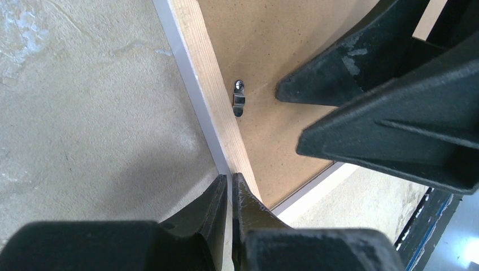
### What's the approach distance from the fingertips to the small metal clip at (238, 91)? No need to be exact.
4 cm

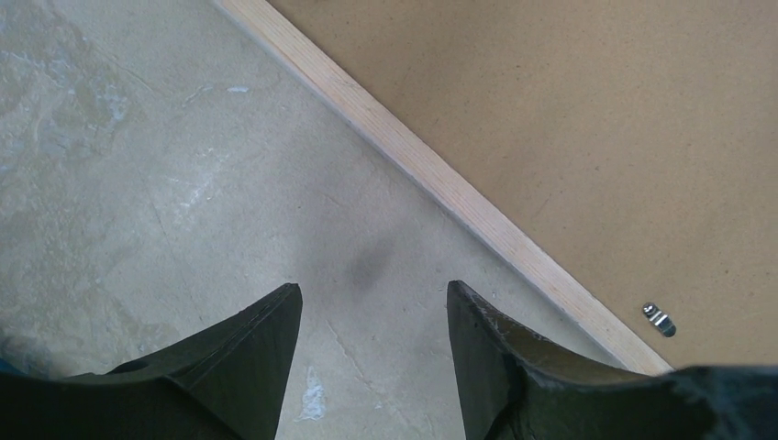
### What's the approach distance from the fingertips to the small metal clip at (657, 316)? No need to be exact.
2 cm

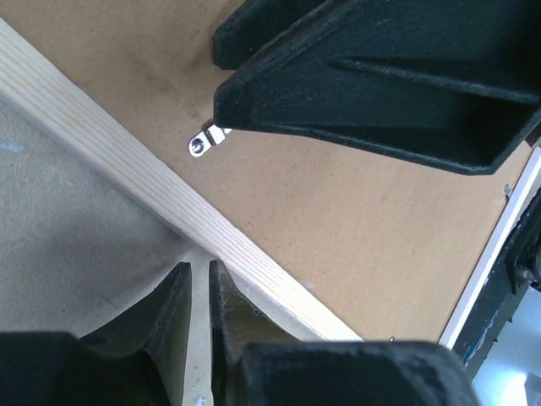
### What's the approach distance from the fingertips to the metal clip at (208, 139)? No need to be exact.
3 cm

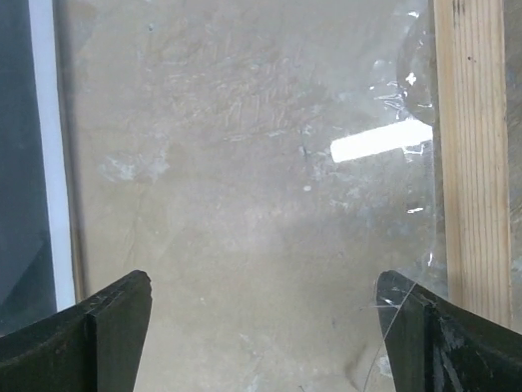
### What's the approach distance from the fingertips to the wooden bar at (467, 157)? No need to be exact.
3 cm

